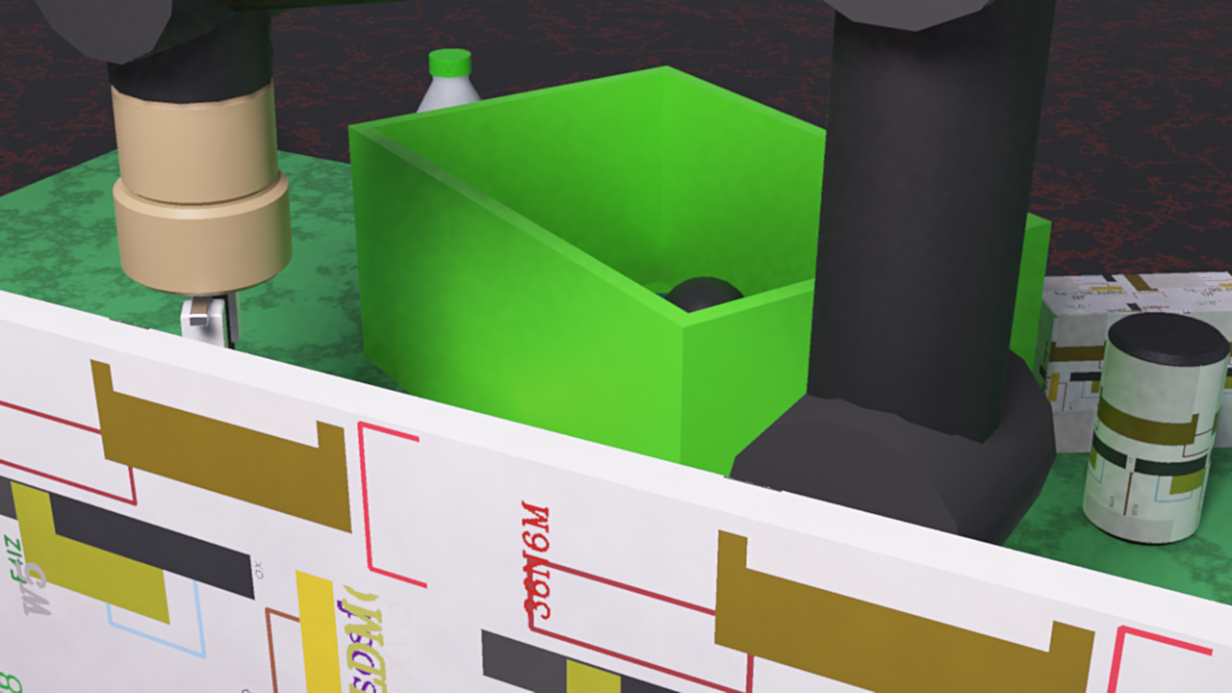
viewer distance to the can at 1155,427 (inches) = 36.1
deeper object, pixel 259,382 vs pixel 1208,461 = pixel 1208,461
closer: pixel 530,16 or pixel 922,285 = pixel 922,285
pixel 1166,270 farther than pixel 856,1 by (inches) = 93.7
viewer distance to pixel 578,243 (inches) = 48.5
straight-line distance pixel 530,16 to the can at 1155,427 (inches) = 146.9
